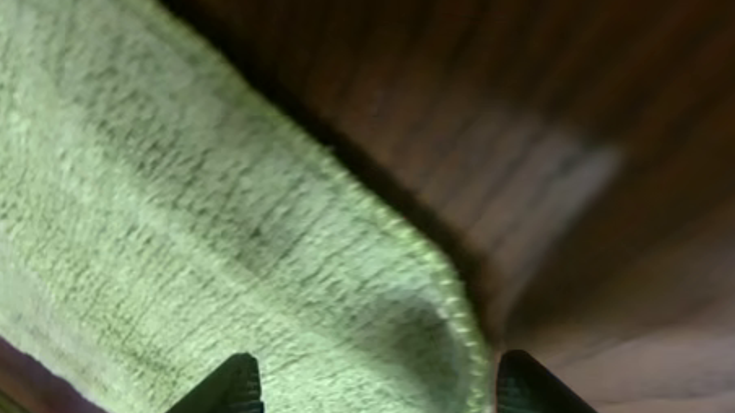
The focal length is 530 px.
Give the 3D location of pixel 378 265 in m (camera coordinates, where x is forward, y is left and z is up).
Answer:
(0.091, -0.002, -0.010)

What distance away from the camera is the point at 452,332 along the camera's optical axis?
0.308 ft

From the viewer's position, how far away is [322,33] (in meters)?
0.070

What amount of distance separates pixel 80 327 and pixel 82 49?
0.140m

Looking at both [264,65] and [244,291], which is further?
[244,291]

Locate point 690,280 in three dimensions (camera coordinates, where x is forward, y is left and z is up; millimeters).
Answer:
(70, -43, -10)

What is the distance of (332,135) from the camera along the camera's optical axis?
81 mm

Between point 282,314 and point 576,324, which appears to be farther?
point 282,314

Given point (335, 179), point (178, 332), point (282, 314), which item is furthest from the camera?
point (178, 332)

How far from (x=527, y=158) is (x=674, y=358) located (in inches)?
1.63

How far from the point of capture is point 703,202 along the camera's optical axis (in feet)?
0.203

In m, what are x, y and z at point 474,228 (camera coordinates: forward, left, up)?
(0.081, -0.016, -0.003)

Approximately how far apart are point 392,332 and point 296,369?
42 millimetres

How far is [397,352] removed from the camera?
0.107 meters

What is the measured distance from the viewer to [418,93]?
0.070 metres

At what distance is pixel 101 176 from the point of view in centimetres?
11.3

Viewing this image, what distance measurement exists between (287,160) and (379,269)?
0.081 ft

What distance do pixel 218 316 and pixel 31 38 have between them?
0.242 ft

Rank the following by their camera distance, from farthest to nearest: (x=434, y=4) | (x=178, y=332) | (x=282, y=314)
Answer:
(x=178, y=332) > (x=282, y=314) > (x=434, y=4)

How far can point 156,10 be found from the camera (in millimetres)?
76

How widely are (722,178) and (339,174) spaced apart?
0.050 m

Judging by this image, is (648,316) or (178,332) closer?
(648,316)

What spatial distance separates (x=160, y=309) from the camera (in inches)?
5.85
